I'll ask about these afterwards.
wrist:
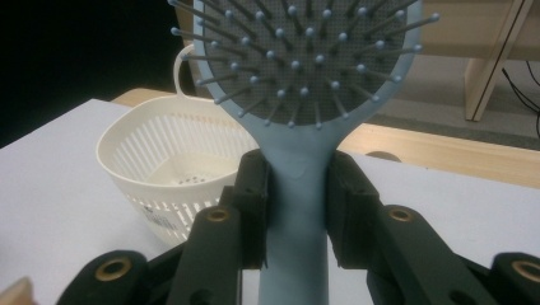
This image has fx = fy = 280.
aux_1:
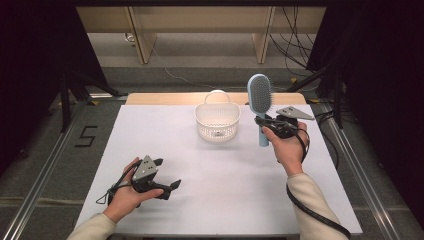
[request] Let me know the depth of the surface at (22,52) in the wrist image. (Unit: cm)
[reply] Approximately 92.4 cm.
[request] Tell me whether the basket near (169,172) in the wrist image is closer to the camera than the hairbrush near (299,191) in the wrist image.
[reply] no
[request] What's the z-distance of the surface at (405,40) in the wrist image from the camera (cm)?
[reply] Looks like 7.8 cm.
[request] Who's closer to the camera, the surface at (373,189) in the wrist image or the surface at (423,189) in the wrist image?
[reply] the surface at (373,189) in the wrist image
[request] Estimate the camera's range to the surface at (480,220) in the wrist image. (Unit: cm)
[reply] Its depth is about 25.2 cm.
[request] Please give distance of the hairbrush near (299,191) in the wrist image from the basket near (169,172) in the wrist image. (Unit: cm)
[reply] About 26.4 cm, straight-line.
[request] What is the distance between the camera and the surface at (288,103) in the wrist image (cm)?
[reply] Approximately 8.5 cm.
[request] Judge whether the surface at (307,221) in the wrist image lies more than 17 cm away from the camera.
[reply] no
